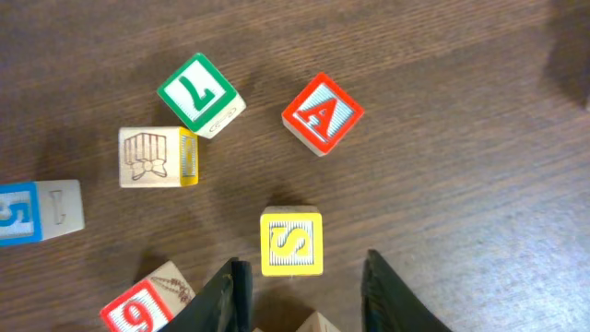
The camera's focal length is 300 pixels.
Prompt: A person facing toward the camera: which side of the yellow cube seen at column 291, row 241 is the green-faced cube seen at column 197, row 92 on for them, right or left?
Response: Right.

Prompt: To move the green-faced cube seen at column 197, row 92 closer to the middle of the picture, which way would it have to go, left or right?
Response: Right.

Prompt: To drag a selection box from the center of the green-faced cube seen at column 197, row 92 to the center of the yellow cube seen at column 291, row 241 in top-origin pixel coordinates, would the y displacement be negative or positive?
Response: Positive.

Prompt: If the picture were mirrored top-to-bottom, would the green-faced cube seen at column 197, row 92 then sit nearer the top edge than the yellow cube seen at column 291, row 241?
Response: No.

